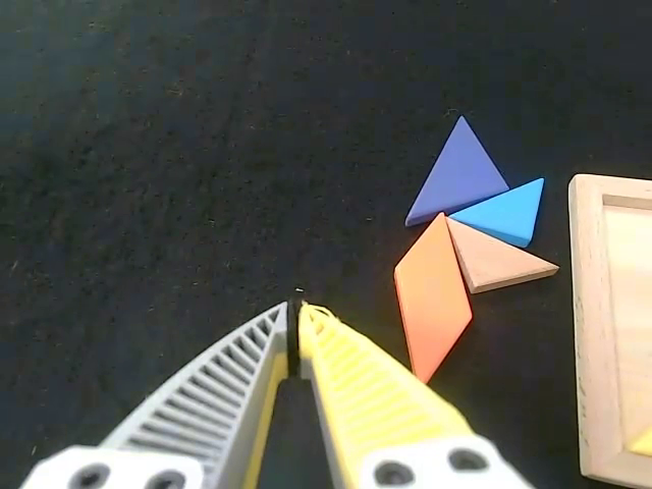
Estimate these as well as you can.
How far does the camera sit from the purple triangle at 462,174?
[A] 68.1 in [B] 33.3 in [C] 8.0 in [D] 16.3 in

[C]

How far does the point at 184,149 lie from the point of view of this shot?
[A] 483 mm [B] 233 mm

[B]

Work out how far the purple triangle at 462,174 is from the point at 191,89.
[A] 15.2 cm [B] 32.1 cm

[A]

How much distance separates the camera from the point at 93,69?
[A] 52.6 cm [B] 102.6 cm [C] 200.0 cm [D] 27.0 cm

[D]

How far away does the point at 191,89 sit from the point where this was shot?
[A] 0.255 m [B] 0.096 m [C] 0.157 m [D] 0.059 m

[A]

